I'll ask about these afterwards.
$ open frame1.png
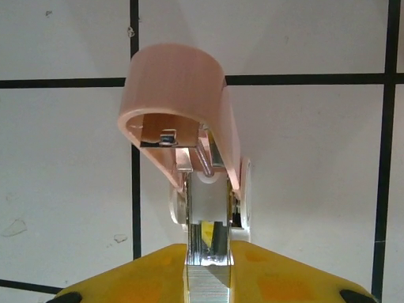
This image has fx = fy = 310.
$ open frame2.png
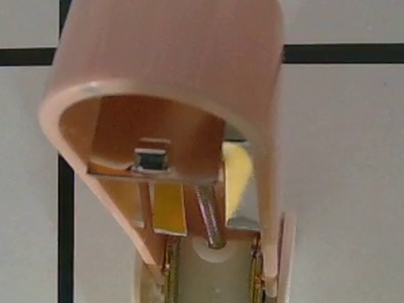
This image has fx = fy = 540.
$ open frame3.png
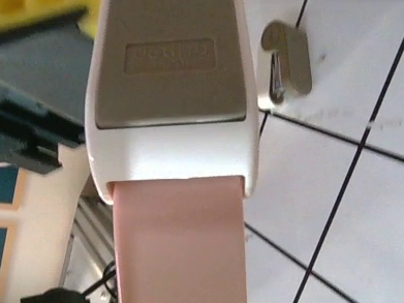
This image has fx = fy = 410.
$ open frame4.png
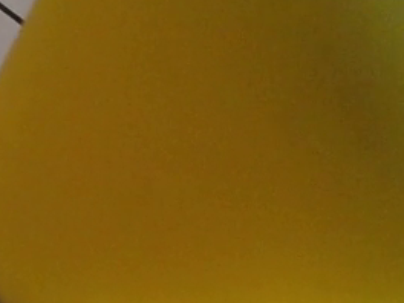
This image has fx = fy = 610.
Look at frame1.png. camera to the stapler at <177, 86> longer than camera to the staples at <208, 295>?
No.

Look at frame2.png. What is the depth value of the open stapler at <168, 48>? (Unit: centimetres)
Around 4.7 cm.

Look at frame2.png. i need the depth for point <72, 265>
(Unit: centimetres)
Around 11.9 cm.

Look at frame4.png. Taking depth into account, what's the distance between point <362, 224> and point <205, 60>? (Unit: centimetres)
Around 1.2 cm.

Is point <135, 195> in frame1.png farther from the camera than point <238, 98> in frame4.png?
Yes.

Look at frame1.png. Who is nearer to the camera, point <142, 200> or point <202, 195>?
Point <202, 195>.

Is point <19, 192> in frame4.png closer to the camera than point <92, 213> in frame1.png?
Yes.

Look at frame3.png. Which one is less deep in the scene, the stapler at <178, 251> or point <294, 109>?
The stapler at <178, 251>.

